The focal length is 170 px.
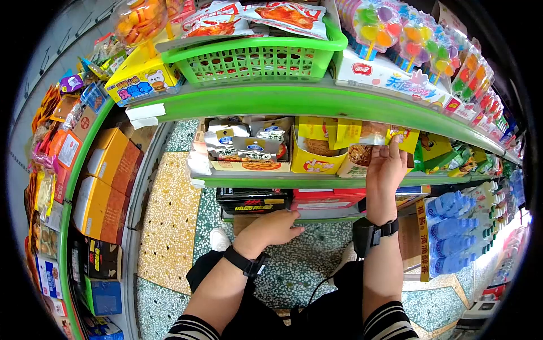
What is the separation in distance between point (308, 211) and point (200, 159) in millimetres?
484

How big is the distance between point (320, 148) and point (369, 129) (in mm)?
118

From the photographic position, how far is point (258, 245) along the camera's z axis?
29.0cm

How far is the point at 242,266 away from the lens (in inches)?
10.66

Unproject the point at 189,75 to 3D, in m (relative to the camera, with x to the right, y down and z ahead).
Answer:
(-0.093, -0.108, 0.163)

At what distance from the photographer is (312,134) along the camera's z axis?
1.125 ft

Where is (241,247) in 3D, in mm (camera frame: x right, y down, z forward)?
(-51, 137, 283)

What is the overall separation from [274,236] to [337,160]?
0.658 ft

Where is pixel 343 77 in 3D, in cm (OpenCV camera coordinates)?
(8.3, -10.6, 16.7)

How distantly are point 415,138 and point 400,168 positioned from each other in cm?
7.8

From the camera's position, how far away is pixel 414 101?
0.552 ft

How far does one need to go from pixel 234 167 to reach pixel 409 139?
40.0 cm

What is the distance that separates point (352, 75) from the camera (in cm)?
16.1

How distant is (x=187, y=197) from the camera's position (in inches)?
34.90

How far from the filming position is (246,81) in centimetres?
17.8

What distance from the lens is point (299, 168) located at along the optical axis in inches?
15.94

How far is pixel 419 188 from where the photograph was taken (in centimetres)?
44.3
